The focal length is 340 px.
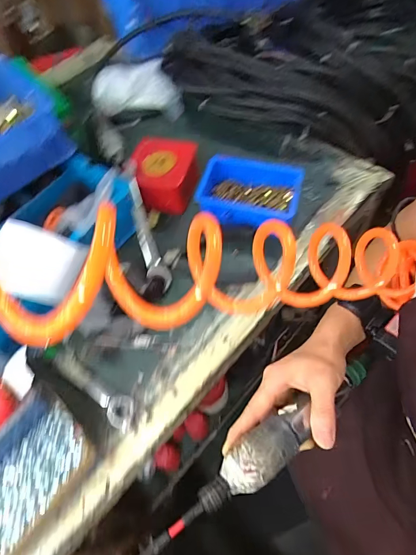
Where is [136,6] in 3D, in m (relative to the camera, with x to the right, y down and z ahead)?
(-0.148, -0.564, 0.711)

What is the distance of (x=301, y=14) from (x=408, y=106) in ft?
0.89

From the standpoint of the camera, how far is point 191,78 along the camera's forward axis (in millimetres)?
629

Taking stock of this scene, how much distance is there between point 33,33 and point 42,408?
2600mm

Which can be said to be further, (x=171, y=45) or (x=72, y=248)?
(x=171, y=45)

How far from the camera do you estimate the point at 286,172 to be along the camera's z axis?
20.64 inches

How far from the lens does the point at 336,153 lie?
1.929ft

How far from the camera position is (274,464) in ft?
0.97

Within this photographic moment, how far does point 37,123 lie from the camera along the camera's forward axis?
18.50 inches

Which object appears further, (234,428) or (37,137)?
(37,137)

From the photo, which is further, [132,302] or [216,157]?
[216,157]

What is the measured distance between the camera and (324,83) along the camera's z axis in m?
0.59

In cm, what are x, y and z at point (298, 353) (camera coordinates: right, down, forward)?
(9.2, 7.7, 34.8)

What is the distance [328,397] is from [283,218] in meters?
0.26

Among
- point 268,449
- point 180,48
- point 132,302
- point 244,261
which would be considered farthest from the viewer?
point 180,48

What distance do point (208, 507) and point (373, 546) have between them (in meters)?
0.34

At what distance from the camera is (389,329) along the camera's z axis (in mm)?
360

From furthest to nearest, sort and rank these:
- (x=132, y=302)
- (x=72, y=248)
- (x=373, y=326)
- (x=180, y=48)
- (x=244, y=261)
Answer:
(x=180, y=48) → (x=244, y=261) → (x=72, y=248) → (x=373, y=326) → (x=132, y=302)

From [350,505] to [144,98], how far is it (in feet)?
2.53

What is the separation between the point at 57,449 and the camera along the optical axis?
38.3cm

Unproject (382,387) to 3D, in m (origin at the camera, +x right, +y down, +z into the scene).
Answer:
(0.228, 0.144, 0.445)

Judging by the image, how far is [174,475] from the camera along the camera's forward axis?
0.72 metres

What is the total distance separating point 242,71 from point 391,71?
31.8cm
